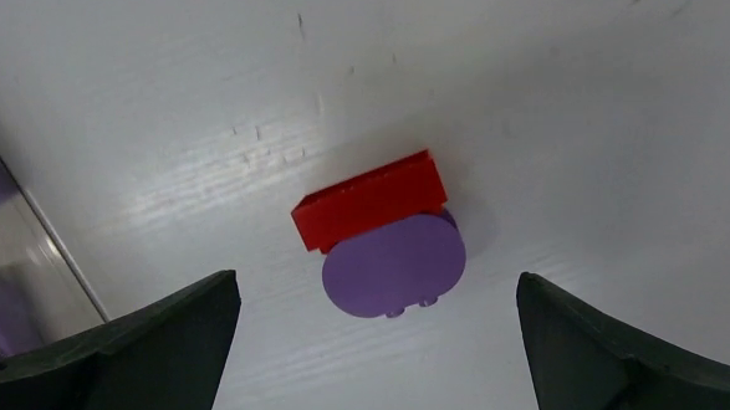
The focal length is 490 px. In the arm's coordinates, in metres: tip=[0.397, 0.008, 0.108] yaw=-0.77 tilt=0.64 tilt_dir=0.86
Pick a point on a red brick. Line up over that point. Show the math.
Red brick: pixel (368, 199)
Going straight down, the gripper lands at: (389, 235)
Gap right in the picture ≈ -0.008 m
Gap up in the picture ≈ 0.015 m
Picture right, in the arm's axes = (cos(yaw), sin(yaw)) = (cos(-0.77), sin(-0.77)) = (0.718, -0.696)
Picture up, in the arm's axes = (-sin(yaw), cos(yaw)) = (0.696, 0.718)
Move = gap right · picture right + gap up · picture up = -0.008 · (0.718, -0.696) + 0.015 · (0.696, 0.718) = (0.005, 0.016) m
New position = tip + move = (0.397, 0.008) + (0.005, 0.016) = (0.402, 0.024) m
Length of the move = √(0.005² + 0.016²) = 0.017 m
Lined up before moving (within 0.02 m)? 0.017 < 0.02, so yes
